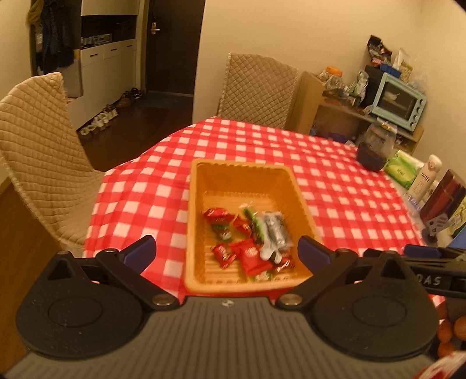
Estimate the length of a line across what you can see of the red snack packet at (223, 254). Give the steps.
Physical size ≈ 3.8 cm
Edges: (216, 245), (230, 264)
Size in pixels = √((230 − 216)² + (264 − 245)²) = 24 px
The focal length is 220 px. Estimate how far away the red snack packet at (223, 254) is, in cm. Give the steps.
Depth = focal length × physical size / size in pixels = 220 × 3.8 / 24 = 34.8 cm
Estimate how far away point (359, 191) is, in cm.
55.3
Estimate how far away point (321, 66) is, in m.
1.238
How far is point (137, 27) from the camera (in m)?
2.242
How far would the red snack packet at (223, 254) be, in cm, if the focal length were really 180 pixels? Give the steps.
Depth = focal length × physical size / size in pixels = 180 × 3.8 / 24 = 28.5 cm
